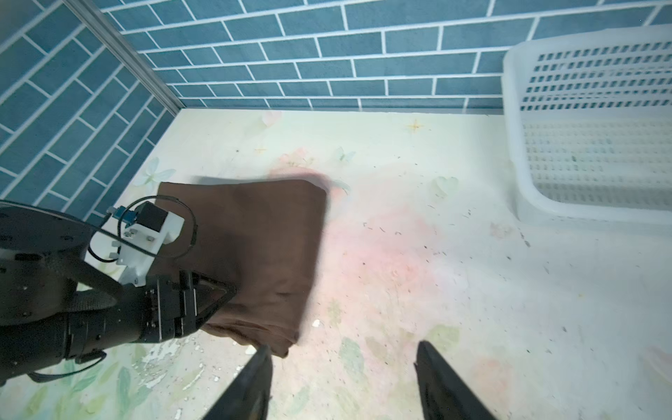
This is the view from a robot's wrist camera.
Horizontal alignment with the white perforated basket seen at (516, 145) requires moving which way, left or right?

right

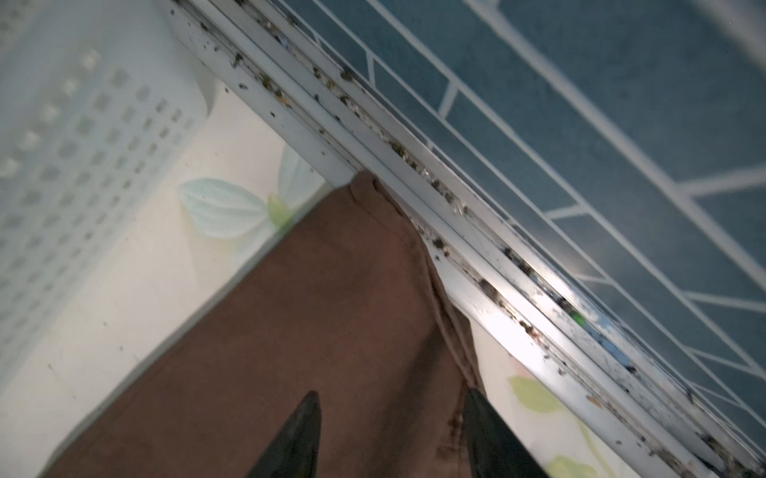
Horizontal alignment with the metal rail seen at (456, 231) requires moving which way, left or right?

right

